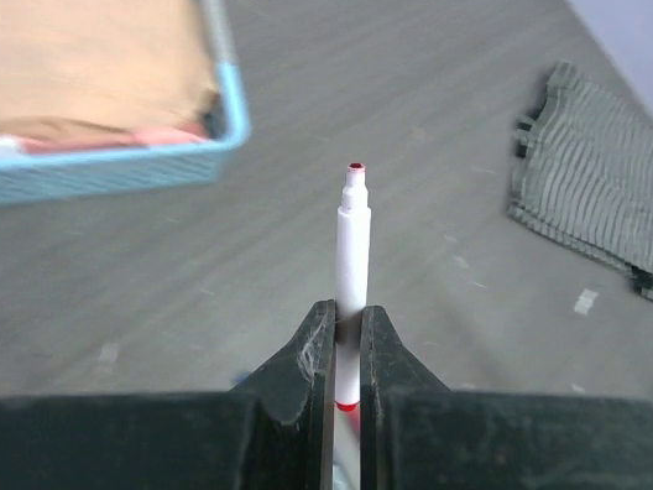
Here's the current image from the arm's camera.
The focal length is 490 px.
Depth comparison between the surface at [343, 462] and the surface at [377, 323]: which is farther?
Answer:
The surface at [343, 462].
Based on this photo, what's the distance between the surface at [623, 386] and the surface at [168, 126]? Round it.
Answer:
49 centimeters.
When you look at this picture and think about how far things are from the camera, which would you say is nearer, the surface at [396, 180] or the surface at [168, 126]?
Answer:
The surface at [168, 126].
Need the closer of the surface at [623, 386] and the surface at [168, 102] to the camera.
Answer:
The surface at [168, 102].
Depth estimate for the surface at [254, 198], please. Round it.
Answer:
41 centimeters.
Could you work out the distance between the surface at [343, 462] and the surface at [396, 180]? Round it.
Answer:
25 centimeters.
